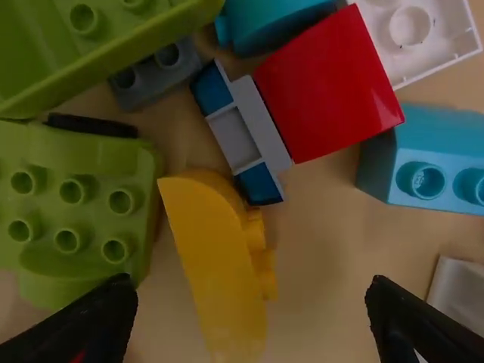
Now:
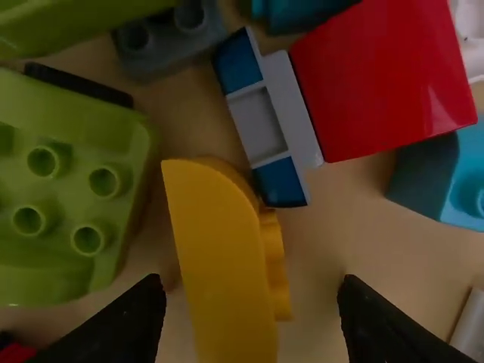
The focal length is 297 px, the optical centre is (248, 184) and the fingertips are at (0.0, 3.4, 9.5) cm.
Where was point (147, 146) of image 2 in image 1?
[152, 167]
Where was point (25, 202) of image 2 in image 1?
[62, 226]
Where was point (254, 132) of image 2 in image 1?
[233, 145]
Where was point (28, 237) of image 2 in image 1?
[68, 254]
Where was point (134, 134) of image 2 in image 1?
[139, 158]
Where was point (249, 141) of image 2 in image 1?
[230, 152]
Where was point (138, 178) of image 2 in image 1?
[148, 194]
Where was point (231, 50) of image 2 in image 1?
[205, 79]
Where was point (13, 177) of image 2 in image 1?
[51, 207]
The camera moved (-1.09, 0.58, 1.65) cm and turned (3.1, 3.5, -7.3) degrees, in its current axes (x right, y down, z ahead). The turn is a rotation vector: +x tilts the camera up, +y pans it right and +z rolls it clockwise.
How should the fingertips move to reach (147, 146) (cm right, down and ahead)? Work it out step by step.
Same point in image 1: (152, 167)
Lens distortion: small
With the camera's turn undone = (152, 167) rotated by (-3.1, -3.5, 7.3) degrees = (134, 169)
Shift in y = 169 − 146 = 23 px
Pixels from centre = 169 − 184 = -15 px
Depth = (focal length × move down − pixels from centre × move ahead) ÷ shift = (297 × 0.58 − (-15) × 1.65) ÷ 23 = (172.26 − (-24.75)) ÷ 23 = 197.01 ÷ 23 = 8.6 cm
Right of the camera = (x − centre x) × depth ÷ focal length = (147 − 248) × 8.6 ÷ 297 = -2.9 cm
Down from the camera = (y − centre y) × depth ÷ focal length = (146 − 184) × 8.6 ÷ 297 = -1.1 cm
From the fingertips = (right, down, depth) − fingertips = (-2.9, -1.1, 8.6) − (0.0, 3.4, 9.5) = (-2.9, -4.5, -0.9) cm
Between the fingers? no
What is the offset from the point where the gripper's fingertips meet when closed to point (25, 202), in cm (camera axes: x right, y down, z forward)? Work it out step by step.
Same point in image 1: (62, 226)
Lens distortion: small
With the camera's turn undone = (62, 226) rotated by (-3.1, -3.5, 7.3) degrees = (29, 218)
Shift in y = 218 − 202 = 16 px
Pixels from centre = 218 − 184 = 34 px
Depth = (focal length × move down − pixels from centre × move ahead) ÷ shift = (297 × 0.58 − 34 × 1.65) ÷ 16 = (172.26 − 56.1) ÷ 16 = 116.16 ÷ 16 = 7.3 cm
Right of the camera = (x − centre x) × depth ÷ focal length = (25 − 248) × 7.3 ÷ 297 = -5.5 cm
Down from the camera = (y − centre y) × depth ÷ focal length = (202 − 184) × 7.3 ÷ 297 = 0.4 cm
From the fingertips = (right, down, depth) − fingertips = (-5.5, 0.4, 7.3) − (0.0, 3.4, 9.5) = (-5.5, -3.0, -2.2) cm
Between the fingers? no
